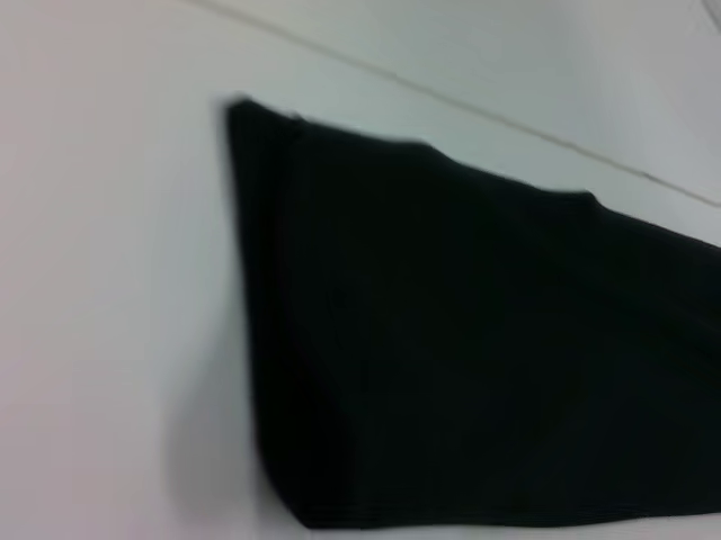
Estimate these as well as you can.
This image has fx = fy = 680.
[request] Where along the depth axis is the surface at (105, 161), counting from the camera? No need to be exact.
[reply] 26cm or so.
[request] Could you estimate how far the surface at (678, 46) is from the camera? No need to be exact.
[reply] 86cm from the camera.
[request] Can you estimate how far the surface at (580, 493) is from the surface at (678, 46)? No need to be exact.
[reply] ~72cm
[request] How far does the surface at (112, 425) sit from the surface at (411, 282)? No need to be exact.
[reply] Estimated: 16cm.
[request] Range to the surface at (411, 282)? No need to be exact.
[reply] It's about 33cm away.
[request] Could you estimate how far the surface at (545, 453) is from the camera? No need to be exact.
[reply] 32cm from the camera.
